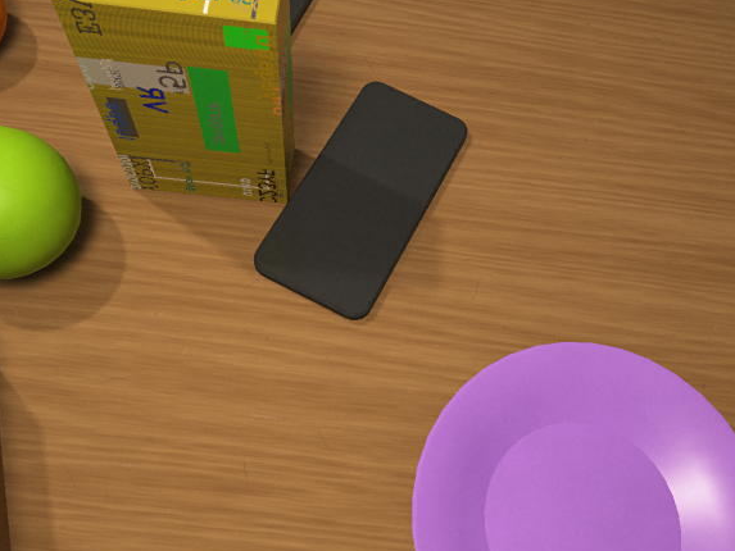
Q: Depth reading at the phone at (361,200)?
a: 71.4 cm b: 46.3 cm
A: b
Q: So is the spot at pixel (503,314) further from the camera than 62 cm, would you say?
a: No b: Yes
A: a
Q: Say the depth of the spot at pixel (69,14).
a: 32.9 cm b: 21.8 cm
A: a
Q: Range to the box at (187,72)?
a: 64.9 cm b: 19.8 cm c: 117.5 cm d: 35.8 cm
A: d
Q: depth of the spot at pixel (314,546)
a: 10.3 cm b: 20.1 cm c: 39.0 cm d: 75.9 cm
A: c
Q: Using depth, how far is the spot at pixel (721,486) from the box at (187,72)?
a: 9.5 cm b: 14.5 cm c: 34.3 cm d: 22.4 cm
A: c
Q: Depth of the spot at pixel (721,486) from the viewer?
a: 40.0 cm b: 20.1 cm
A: a
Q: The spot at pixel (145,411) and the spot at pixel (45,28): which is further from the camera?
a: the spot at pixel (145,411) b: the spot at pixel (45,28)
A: b
